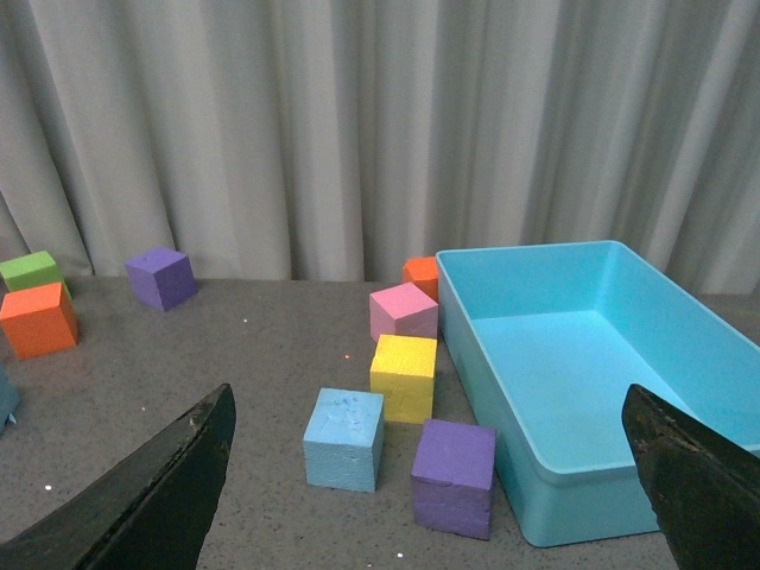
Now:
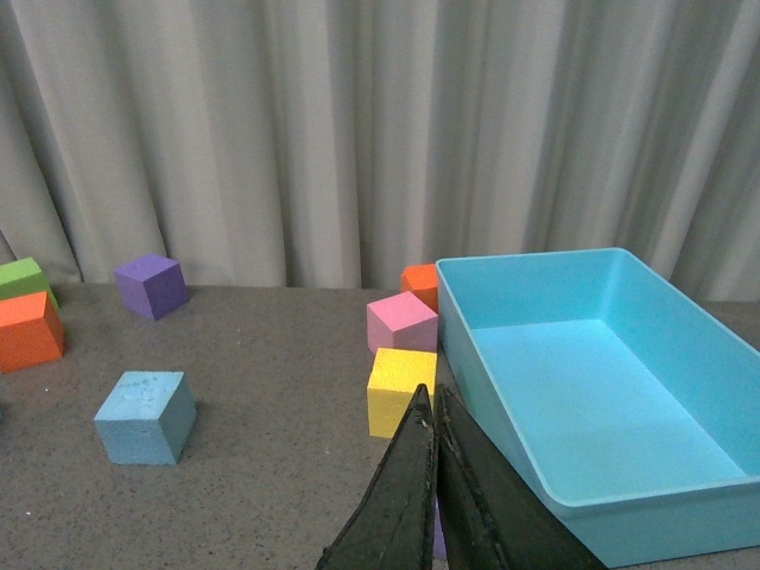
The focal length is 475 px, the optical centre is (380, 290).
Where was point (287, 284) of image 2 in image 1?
[293, 277]
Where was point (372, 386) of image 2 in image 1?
[374, 370]
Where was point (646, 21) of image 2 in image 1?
[639, 20]
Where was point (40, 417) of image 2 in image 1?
[57, 400]
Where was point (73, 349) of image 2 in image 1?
[86, 338]
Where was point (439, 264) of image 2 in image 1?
[440, 256]
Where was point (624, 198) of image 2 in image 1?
[619, 193]
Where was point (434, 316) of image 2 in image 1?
[434, 305]
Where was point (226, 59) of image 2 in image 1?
[234, 59]
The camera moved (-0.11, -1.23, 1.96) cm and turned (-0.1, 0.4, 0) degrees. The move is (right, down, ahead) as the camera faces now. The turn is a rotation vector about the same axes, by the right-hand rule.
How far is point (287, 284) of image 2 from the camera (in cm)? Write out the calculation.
Same point in image 1: (293, 277)
Lens distortion: small
Corrected for the turn = (293, 277) rotated by (0.1, -0.4, 0) degrees = (290, 276)
Disparity in y = 276 - 284 = -8 px, too small to triangulate
Depth by eye ≈ 73.8 cm
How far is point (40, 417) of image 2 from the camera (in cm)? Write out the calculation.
Same point in image 1: (57, 400)
Lens distortion: small
Corrected for the turn = (57, 400) rotated by (0.1, -0.4, 0) degrees = (52, 400)
Disparity in y = 400 - 417 = -17 px
Pixels from centre = 400 - 290 = 110 px
Depth = (focal length * move down - pixels from centre * move ahead) / disparity = (475 * (-1.23) - 110 * 1.96) / (-17) = (-584.25 - 215.6) / (-17) = -799.85 / (-17) = 47.1 cm
